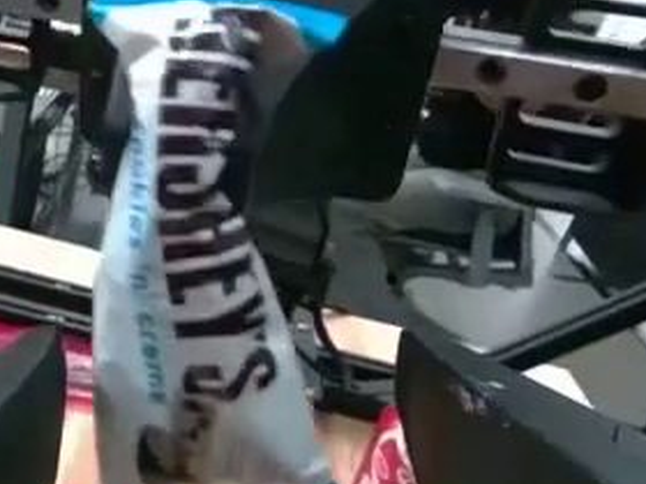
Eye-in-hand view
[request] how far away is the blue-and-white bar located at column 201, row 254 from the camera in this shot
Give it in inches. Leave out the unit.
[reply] 3.7
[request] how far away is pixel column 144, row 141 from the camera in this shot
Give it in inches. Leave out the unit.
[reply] 3.6
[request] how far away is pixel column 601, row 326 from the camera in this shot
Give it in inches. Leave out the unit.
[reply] 25.1
